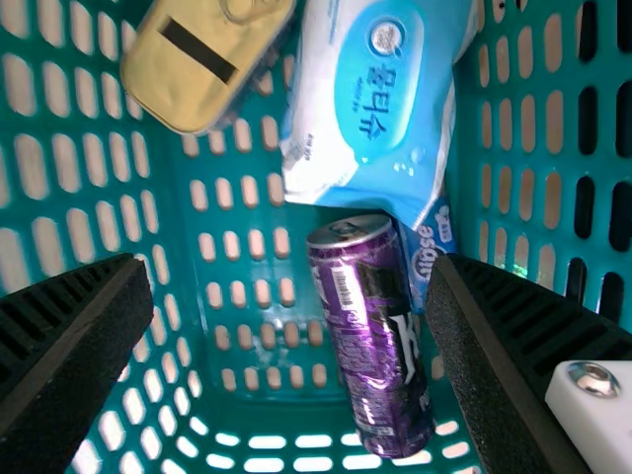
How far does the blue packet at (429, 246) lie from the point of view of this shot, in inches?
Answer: roughly 9.5 inches
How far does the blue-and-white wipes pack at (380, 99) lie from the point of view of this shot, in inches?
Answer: roughly 7.8 inches
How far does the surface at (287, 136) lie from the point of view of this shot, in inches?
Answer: roughly 8.7 inches
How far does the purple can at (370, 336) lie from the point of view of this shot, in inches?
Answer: roughly 8.8 inches
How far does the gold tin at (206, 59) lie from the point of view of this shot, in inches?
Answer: roughly 7.5 inches
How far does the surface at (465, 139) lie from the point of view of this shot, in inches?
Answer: roughly 9.3 inches
